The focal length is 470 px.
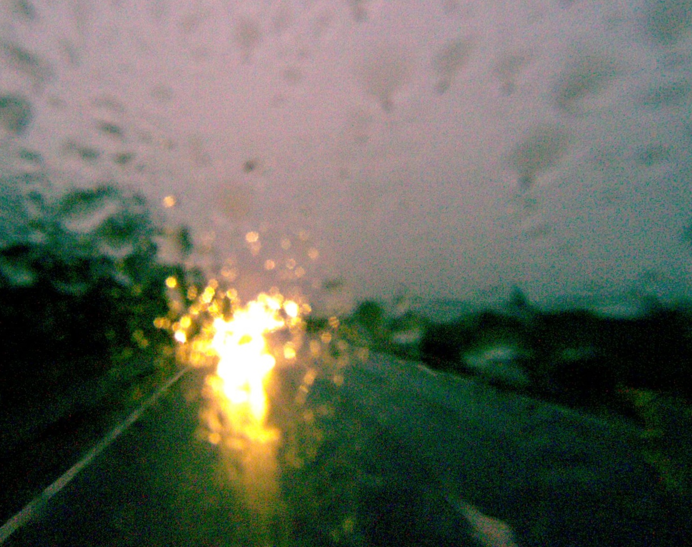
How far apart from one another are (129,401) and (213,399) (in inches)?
74.3

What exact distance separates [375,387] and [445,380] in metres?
2.48

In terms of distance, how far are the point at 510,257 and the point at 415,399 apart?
751 centimetres

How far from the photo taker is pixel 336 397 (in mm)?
9200

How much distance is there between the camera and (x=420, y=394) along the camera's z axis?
32.8 feet

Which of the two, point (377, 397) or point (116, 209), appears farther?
point (116, 209)

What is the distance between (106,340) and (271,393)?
18650 millimetres

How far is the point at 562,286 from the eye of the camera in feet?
8.22

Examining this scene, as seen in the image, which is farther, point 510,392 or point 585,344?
point 585,344

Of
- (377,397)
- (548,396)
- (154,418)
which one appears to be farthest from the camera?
(548,396)

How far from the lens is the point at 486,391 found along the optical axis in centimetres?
1142

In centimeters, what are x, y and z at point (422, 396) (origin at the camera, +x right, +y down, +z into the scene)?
(145, 246, 982)

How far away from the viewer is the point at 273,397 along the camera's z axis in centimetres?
931

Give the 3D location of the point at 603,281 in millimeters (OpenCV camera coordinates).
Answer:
(1128, 51, 2449)

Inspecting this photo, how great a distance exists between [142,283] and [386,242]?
41.7 meters

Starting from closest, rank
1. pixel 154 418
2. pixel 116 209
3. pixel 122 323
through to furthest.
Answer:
pixel 154 418 < pixel 122 323 < pixel 116 209

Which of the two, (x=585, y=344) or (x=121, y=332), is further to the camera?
(x=585, y=344)

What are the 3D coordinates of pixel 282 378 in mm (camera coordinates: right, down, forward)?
(-1635, 2660, 11847)

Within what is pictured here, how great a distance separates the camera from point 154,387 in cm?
1094

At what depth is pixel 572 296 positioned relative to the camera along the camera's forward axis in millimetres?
2521

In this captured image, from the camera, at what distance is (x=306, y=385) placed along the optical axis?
10.6 m

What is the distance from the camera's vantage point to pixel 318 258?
2.61 m

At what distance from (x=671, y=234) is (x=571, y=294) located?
0.41m
